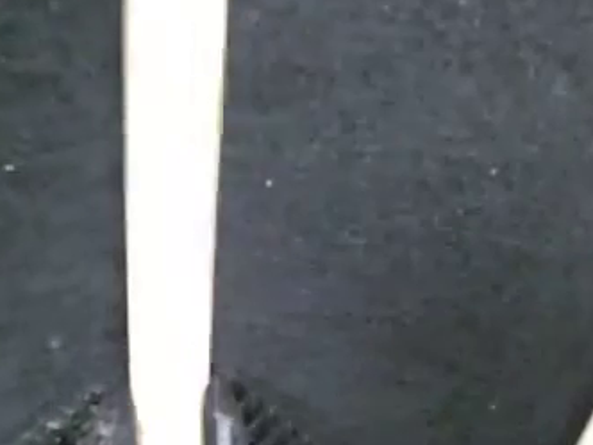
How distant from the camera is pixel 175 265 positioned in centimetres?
11.2

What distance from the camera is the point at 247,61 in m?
0.107

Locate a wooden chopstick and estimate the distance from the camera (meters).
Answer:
(177, 197), 0.109 meters

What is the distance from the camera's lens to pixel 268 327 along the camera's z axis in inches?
4.61

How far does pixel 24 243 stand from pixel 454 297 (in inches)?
2.45

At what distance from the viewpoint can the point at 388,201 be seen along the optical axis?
0.116m

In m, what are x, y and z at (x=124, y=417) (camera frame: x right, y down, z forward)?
(-0.024, 0.028, 0.112)

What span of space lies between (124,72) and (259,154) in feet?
0.068

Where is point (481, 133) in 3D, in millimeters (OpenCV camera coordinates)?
(25, -12, 116)

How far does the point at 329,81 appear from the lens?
0.361ft

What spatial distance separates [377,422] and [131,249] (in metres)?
0.047

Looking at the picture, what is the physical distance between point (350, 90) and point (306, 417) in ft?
0.160

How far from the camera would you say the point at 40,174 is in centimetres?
10.5

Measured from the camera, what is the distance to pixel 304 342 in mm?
119

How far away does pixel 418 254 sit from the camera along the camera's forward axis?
119 millimetres
